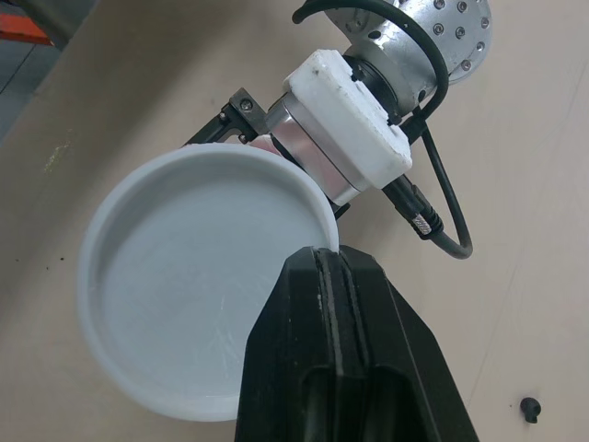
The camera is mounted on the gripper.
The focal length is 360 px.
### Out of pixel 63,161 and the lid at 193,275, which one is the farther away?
pixel 63,161

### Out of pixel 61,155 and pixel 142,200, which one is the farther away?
pixel 61,155

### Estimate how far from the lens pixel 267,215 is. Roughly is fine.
10 cm

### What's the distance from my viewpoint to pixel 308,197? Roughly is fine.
10 cm

